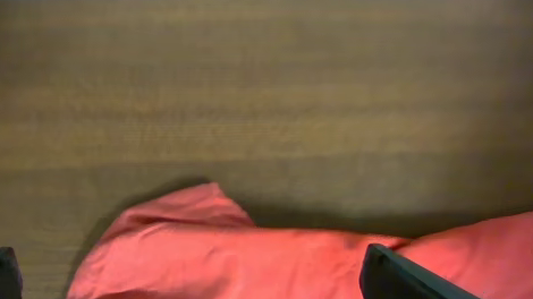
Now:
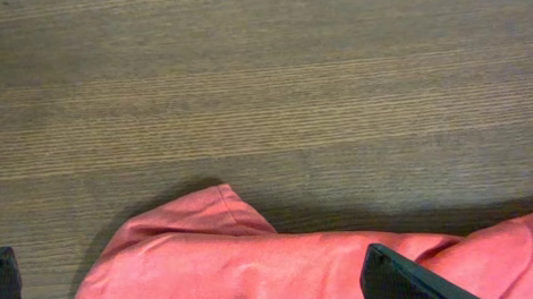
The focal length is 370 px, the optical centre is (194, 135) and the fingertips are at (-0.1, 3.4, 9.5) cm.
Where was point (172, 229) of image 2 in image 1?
[166, 218]
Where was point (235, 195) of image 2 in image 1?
[222, 193]
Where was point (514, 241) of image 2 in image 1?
[454, 246]
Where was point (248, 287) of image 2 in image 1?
[230, 272]
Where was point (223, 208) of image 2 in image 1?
[212, 204]
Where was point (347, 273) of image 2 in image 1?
[315, 265]
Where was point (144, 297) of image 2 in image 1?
[137, 277]
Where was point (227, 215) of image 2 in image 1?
[214, 210]
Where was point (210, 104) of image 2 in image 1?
[204, 113]
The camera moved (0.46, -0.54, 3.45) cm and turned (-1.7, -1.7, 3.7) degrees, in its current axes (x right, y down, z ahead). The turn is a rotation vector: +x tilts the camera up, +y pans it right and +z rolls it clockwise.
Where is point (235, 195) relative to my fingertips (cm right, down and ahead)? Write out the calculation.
Same point in image 1: (222, 193)
Lens distortion: small
Corrected for the turn = (222, 193) rotated by (1.7, 1.7, -3.7) degrees = (236, 180)
Shift in y = 180 - 195 = -15 px
Pixels from centre = 180 - 135 = 45 px
Depth = (focal length * move down - pixels from centre * move ahead) / shift = (370 * (-0.54) - 45 * 3.45) / (-15) = (-199.8 - 155.25) / (-15) = -355.05 / (-15) = 23.7 cm
Right of the camera = (x - centre x) * depth / focal length = (235 - 194) * 23.7 / 370 = 2.6 cm
Down from the camera = (y - centre y) * depth / focal length = (195 - 135) * 23.7 / 370 = 3.8 cm
From the fingertips = (right, down, depth) - fingertips = (2.6, 3.8, 23.7) - (-0.1, 3.4, 9.5) = (2.7, 0.4, 14.2) cm
If I closed now, would that point be between the fingertips? no
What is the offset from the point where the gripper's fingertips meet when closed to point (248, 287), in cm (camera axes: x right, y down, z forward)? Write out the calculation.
Same point in image 1: (230, 272)
Lens distortion: small
Corrected for the turn = (230, 272) rotated by (1.7, 1.7, -3.7) degrees = (249, 257)
Shift in y = 257 - 287 = -30 px
Pixels from centre = 257 - 135 = 122 px
Depth = (focal length * move down - pixels from centre * move ahead) / shift = (370 * (-0.54) - 122 * 3.45) / (-30) = (-199.8 - 420.9) / (-30) = -620.7 / (-30) = 20.7 cm
Right of the camera = (x - centre x) * depth / focal length = (248 - 194) * 20.7 / 370 = 3.0 cm
Down from the camera = (y - centre y) * depth / focal length = (287 - 135) * 20.7 / 370 = 8.5 cm
From the fingertips = (right, down, depth) - fingertips = (3.0, 8.5, 20.7) - (-0.1, 3.4, 9.5) = (3.1, 5.1, 11.2) cm
If I closed now, would that point be between the fingertips? no
